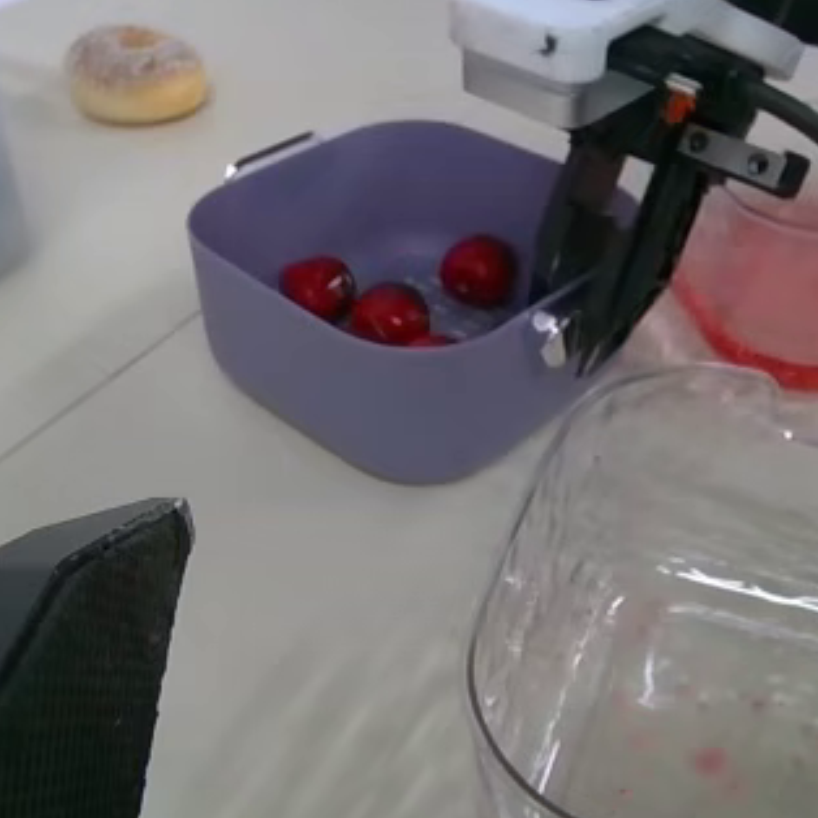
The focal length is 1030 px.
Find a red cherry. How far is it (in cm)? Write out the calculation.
Location: (478, 272)
Edge pixels: (443, 258), (515, 282)
Size in the image = sqrt((515 - 443)^2 + (282 - 258)^2) = 76 px
True size: about 3.1 cm
Distance = focal length * true size / size in the image = 1030 * 3.1 / 76 = 42.0 cm
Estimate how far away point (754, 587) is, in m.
0.32
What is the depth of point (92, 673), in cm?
7.4
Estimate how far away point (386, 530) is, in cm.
33.4
